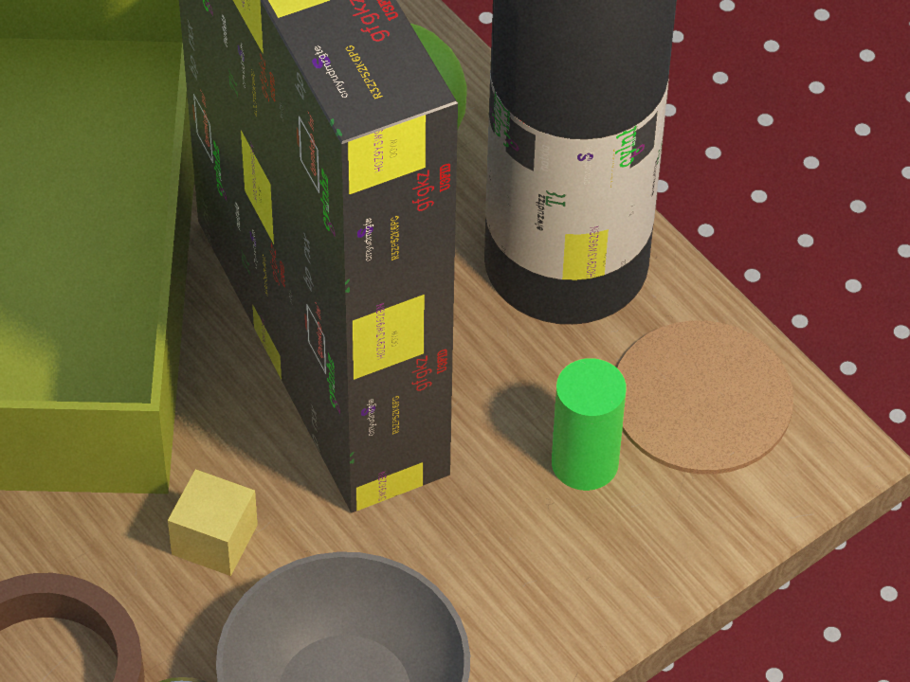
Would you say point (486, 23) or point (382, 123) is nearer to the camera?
point (382, 123)

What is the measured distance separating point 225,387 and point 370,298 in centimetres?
20.7

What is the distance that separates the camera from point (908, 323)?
2504 millimetres

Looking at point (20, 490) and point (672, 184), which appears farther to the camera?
point (672, 184)

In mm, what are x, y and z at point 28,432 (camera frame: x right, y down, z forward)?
(-209, 45, 1585)

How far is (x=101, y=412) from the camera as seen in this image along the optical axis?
1.569m

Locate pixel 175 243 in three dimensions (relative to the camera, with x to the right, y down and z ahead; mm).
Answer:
(-142, -49, 1640)

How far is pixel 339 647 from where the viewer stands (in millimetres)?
1574

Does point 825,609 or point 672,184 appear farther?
point 672,184

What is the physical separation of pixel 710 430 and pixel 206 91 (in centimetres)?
31.0

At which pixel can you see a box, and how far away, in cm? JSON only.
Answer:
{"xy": [335, 220], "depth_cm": 143.8}

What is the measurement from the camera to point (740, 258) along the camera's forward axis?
8.327ft

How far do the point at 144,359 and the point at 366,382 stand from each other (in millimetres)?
183

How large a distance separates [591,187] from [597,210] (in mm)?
21

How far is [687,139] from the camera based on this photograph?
2606mm

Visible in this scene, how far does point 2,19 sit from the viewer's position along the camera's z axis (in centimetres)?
178.3

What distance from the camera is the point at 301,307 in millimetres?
1563

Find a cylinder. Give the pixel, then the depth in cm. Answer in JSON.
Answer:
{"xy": [588, 423], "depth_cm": 158.3}

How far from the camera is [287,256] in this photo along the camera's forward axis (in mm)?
1553
